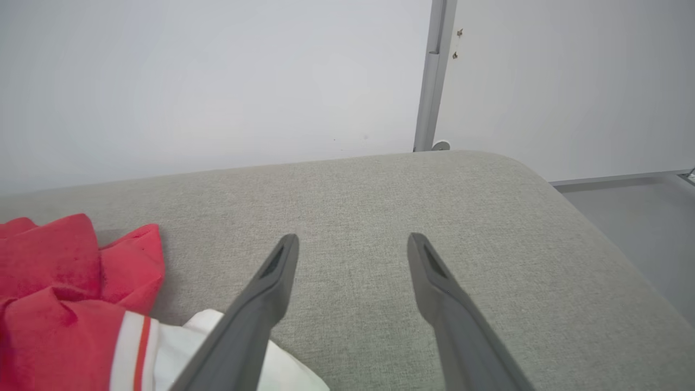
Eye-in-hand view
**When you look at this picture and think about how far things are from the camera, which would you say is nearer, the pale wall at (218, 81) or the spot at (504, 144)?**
the pale wall at (218, 81)

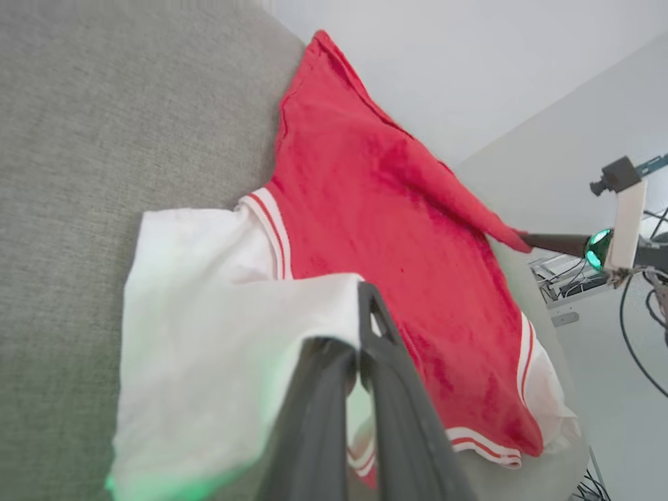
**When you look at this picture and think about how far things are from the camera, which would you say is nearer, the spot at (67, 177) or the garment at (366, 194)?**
the spot at (67, 177)

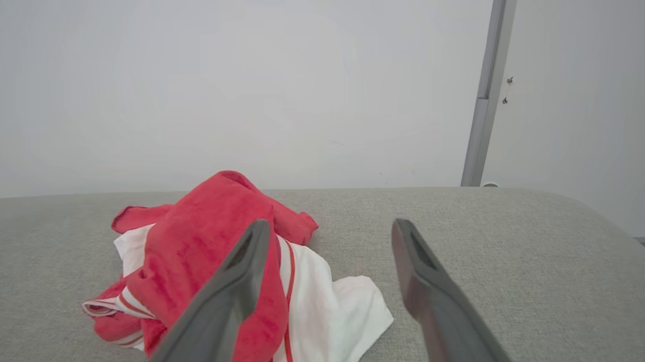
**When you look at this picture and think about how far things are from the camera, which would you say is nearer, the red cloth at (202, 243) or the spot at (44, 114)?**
the red cloth at (202, 243)

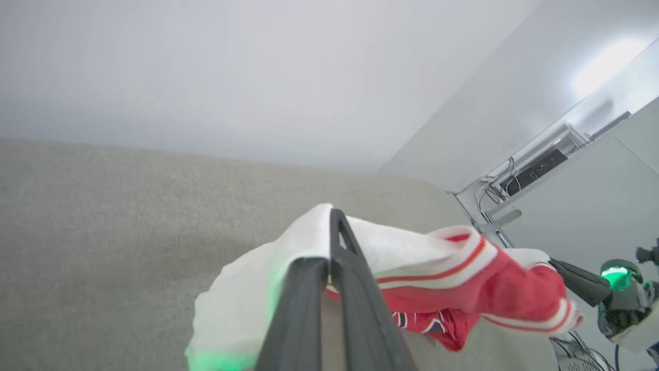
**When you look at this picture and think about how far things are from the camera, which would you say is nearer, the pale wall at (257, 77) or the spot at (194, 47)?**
the spot at (194, 47)

